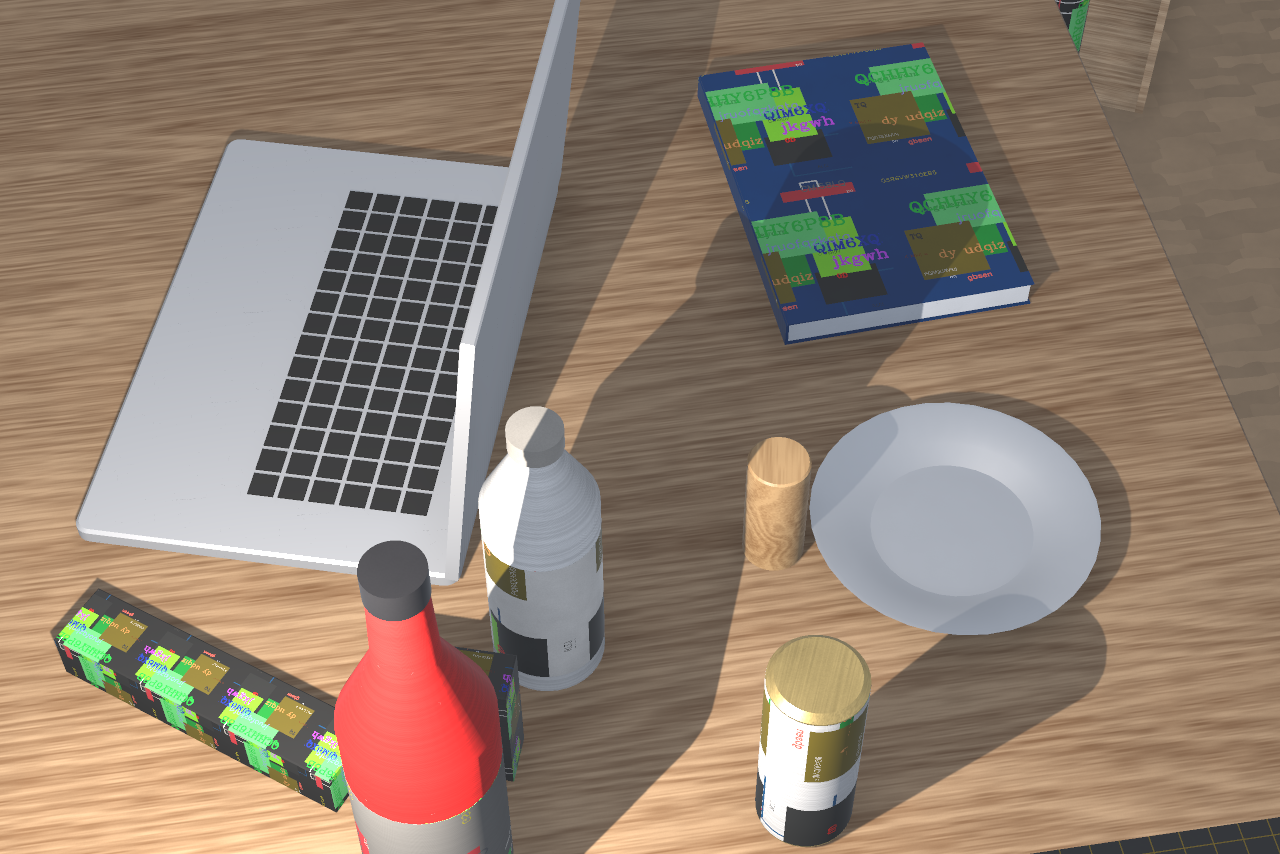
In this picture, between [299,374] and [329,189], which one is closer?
[299,374]

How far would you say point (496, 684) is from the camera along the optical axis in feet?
3.593

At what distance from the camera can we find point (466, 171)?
1445 mm

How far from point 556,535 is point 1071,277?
0.480 meters

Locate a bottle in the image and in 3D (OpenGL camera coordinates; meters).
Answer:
(543, 555), at (-0.050, -0.067, -1.091)

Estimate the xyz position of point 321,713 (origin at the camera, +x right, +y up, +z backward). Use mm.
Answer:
(-174, -157, -1144)

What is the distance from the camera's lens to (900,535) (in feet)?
4.125

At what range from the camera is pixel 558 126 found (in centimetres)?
134.2

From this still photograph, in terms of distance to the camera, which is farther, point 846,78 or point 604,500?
point 846,78

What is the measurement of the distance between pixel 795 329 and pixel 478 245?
221 millimetres

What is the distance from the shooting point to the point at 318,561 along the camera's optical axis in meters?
1.239

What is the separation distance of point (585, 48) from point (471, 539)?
45.1 centimetres

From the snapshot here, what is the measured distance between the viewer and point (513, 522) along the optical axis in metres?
1.084

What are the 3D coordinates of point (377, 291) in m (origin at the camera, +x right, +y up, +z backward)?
(-0.172, 0.089, -1.373)

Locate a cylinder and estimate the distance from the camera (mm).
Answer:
(776, 503), 1194 mm

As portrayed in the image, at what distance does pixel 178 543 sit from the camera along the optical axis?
1247 mm

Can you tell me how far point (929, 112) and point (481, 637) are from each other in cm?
51.9

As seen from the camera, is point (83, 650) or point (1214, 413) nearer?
point (83, 650)

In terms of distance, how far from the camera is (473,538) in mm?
1262
